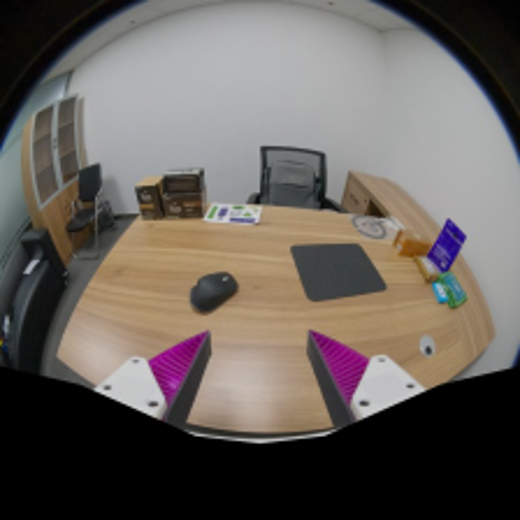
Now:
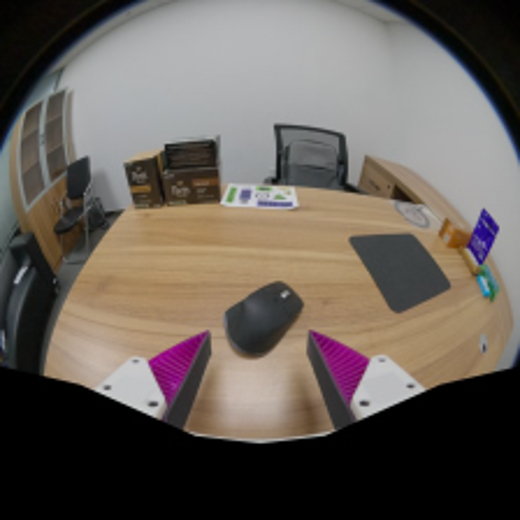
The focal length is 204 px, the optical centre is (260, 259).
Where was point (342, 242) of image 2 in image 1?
[285, 249]
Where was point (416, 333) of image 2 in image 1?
[328, 318]
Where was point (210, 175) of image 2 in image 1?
[195, 199]
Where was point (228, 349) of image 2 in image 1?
[190, 308]
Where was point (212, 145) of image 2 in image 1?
[197, 177]
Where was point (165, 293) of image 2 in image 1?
[159, 277]
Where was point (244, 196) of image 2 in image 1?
[222, 213]
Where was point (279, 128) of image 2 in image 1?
[265, 149]
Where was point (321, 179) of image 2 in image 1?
[298, 196]
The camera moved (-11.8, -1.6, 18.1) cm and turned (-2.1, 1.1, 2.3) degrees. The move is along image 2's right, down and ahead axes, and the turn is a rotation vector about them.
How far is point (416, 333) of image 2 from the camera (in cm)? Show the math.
Same point in image 1: (328, 318)
Lens distortion: too large to triangulate
Estimated depth: about 25.0 cm
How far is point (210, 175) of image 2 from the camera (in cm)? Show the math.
Same point in image 1: (195, 199)
Lens distortion: too large to triangulate
Estimated depth: about 45.0 cm
